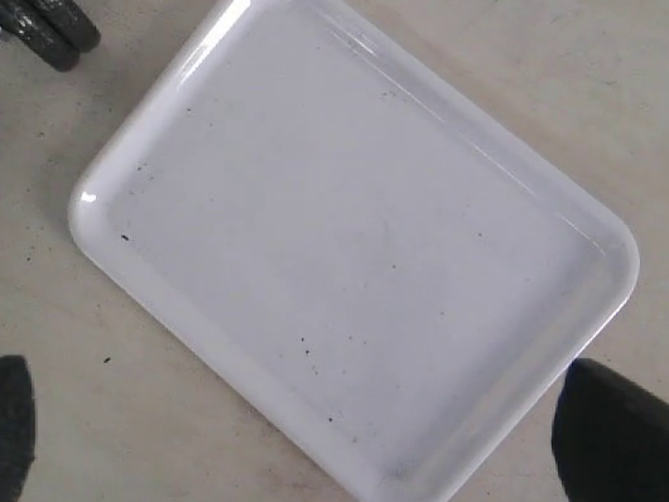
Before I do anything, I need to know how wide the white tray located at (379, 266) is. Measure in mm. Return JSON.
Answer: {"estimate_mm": 257}
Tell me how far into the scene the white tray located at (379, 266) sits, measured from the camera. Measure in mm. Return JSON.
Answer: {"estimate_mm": 331}
